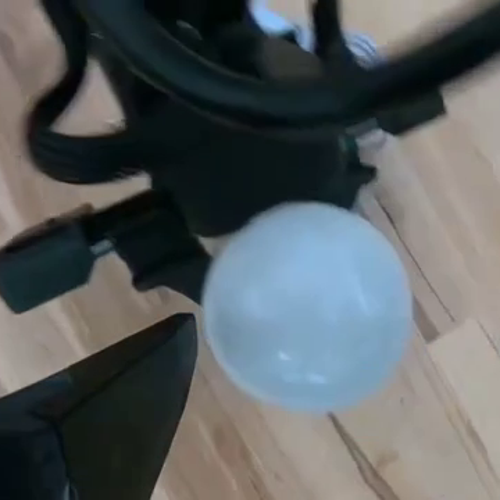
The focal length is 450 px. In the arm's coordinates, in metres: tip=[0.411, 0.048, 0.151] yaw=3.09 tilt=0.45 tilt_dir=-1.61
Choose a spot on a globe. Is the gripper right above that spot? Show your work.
Globe: at (309, 306)
Going straight down, the gripper lands at: (355, 327)
Gap right in the image ≈ -0.012 m
Gap up in the image ≈ 0.005 m
Image right, in the arm's axes = (cos(yaw), sin(yaw)) = (cos(3.09), sin(3.09)) = (-0.999, 0.052)
Image up, in the arm's axes = (-sin(yaw), cos(yaw)) = (-0.052, -0.999)
Move = gap right * image right + gap up * image up = -0.012 * (-0.999, 0.052) + 0.005 * (-0.052, -0.999) = (0.012, -0.006) m
Target = tip + move = (0.411, 0.048) + (0.012, -0.006) = (0.423, 0.042) m
Distance to move = sqrt(0.012^2 + (-0.006)^2) = 0.013 m
Lined up (within 0.02 m)? 0.013 < 0.02, so yes
